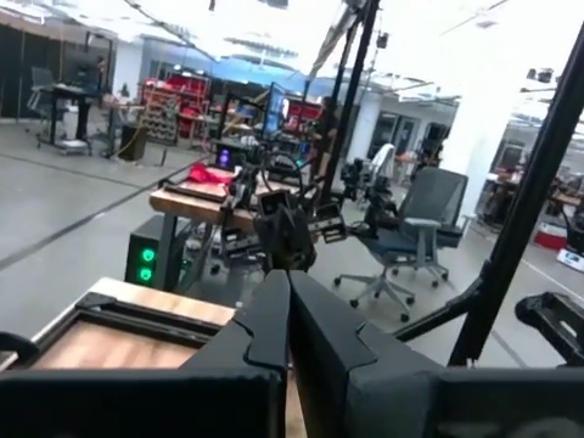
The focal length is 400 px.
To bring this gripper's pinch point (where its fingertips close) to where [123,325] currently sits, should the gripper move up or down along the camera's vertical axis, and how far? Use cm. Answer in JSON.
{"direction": "down", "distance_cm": 18.7}

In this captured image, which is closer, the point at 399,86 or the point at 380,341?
the point at 380,341

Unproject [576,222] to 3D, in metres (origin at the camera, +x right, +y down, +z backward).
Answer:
(3.656, 0.041, -5.388)

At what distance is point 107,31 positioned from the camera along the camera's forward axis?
16.953ft

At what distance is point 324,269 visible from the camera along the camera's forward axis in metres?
3.59

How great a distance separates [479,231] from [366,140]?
192.1cm

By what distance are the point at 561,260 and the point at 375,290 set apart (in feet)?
12.06

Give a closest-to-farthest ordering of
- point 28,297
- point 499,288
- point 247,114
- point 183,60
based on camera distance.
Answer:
point 499,288, point 28,297, point 247,114, point 183,60

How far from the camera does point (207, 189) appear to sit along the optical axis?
2.03 meters

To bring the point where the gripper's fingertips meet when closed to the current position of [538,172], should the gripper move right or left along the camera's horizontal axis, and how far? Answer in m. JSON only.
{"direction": "right", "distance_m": 0.372}

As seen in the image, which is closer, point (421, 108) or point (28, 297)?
point (28, 297)

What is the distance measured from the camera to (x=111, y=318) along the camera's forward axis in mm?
739

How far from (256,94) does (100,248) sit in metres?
2.96

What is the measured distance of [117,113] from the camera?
5425 millimetres

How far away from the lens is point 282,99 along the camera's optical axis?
14.912ft

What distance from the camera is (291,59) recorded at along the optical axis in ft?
16.34

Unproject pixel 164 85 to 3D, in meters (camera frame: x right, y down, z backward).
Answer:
(-1.741, -1.820, -5.255)

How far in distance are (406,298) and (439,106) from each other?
2.75 metres

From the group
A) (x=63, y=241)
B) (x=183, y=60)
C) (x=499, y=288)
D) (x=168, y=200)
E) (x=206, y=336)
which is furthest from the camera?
(x=183, y=60)

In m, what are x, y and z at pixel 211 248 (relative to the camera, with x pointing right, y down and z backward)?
(-0.619, 0.226, -2.956)

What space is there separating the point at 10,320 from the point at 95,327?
5.578 feet

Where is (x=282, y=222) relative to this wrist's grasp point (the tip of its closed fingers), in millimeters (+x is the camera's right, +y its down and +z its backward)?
(-15, -16, -465)

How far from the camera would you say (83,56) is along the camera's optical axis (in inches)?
196.56

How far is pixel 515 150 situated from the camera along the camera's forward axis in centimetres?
507.7

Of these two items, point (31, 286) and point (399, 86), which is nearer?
point (31, 286)

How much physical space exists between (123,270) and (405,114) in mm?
3880

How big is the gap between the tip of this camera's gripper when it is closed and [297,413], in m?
0.61
